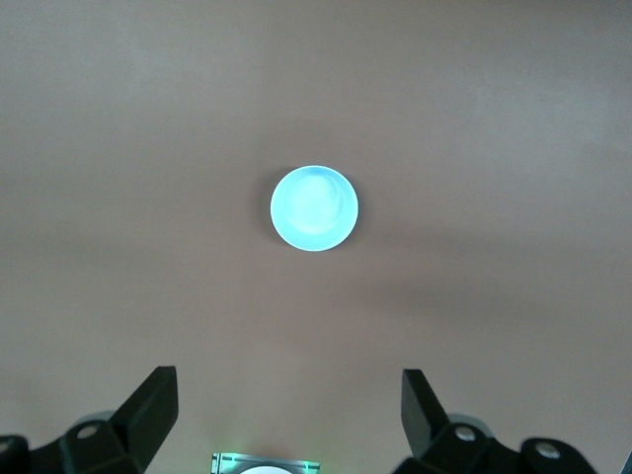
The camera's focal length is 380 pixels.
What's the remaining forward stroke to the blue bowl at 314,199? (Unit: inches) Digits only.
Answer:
16.0
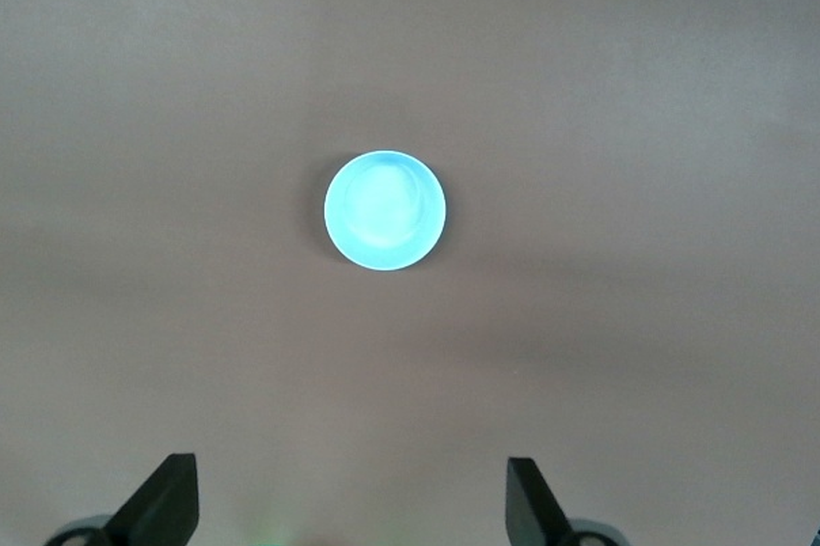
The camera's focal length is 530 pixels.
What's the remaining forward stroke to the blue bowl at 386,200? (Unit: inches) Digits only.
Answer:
16.0
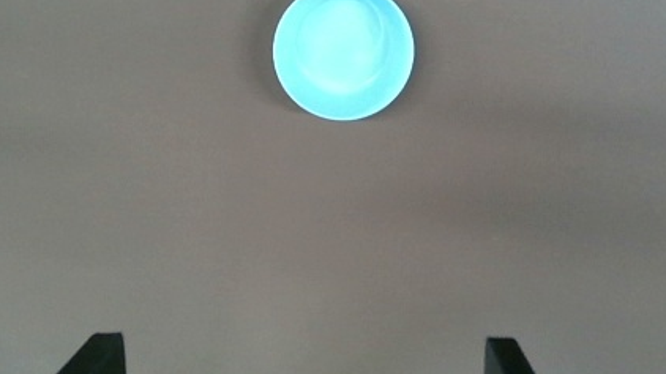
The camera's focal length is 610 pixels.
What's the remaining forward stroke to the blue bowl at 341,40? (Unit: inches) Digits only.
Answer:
16.0
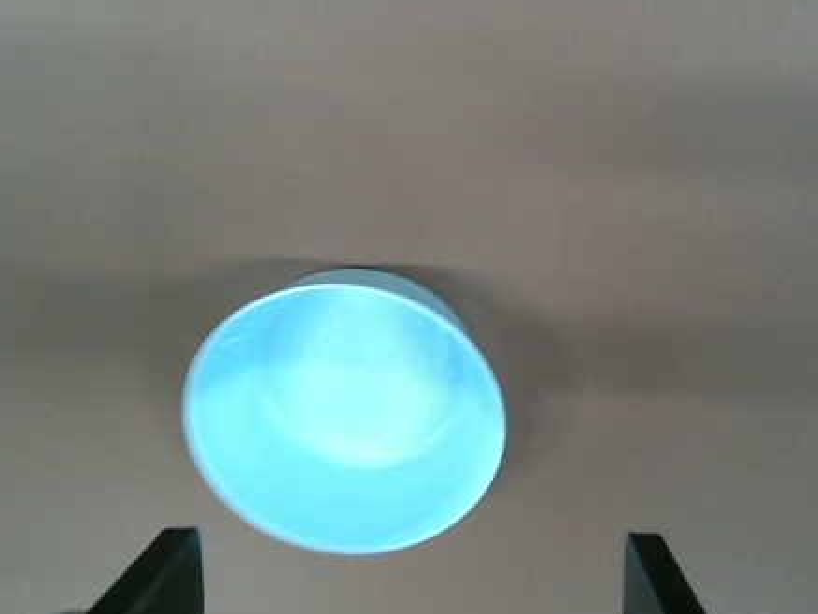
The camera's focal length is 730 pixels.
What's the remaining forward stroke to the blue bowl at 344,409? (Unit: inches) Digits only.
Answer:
6.0
